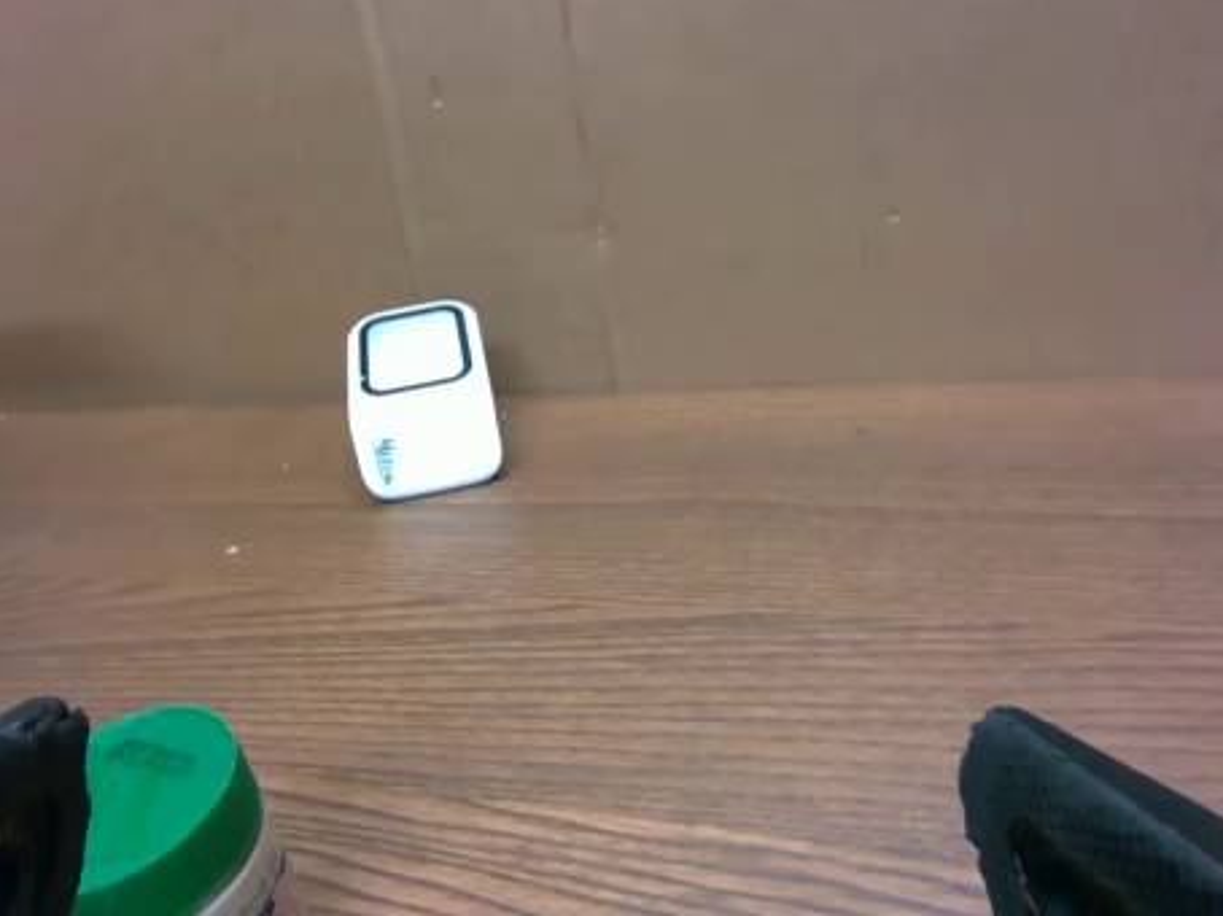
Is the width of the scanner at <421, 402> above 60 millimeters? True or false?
true
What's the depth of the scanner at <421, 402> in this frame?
About 53.6 centimeters from the camera.
